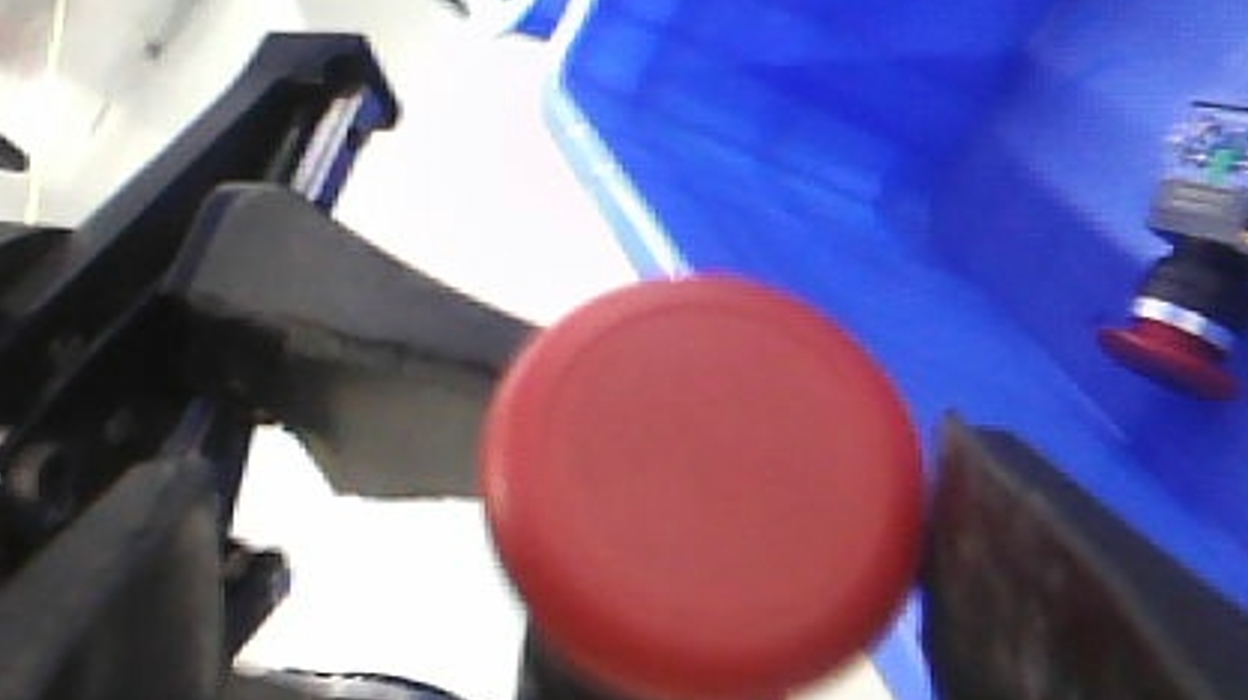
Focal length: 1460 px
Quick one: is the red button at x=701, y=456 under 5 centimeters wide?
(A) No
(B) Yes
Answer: (B) Yes
